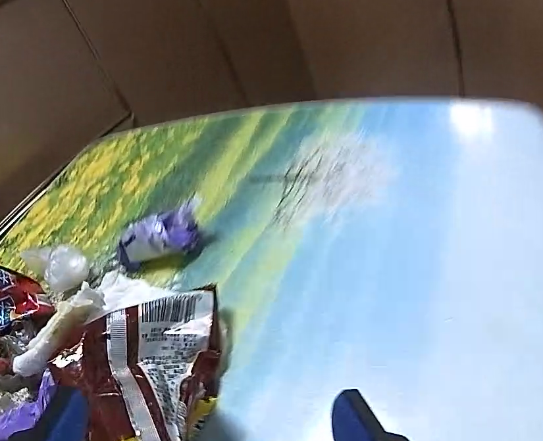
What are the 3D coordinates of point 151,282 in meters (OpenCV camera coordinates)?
(-0.086, 0.044, 0.280)

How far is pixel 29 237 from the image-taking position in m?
0.409

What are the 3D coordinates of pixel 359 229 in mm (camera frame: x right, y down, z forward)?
(56, 5, 258)

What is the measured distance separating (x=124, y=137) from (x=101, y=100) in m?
0.189

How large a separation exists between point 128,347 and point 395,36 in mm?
997

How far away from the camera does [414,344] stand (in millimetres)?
186

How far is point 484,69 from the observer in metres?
0.846

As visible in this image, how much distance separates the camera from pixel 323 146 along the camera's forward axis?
1.140 feet

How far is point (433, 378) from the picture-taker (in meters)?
0.170

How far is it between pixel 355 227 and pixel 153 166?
0.817 feet

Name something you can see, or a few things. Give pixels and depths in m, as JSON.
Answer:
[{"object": "dark red barcode wrapper", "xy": [158, 365], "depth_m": 0.191}, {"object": "purple wrapper", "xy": [161, 236], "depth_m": 0.271}]

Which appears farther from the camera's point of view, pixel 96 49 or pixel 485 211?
pixel 96 49

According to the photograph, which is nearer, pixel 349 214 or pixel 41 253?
pixel 349 214

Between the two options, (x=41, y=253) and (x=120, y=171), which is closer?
(x=41, y=253)

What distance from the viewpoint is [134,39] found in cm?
68.7

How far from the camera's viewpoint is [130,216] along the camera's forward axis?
36.0 centimetres

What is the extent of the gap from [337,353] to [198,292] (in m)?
0.081

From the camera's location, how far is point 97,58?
63.3 cm
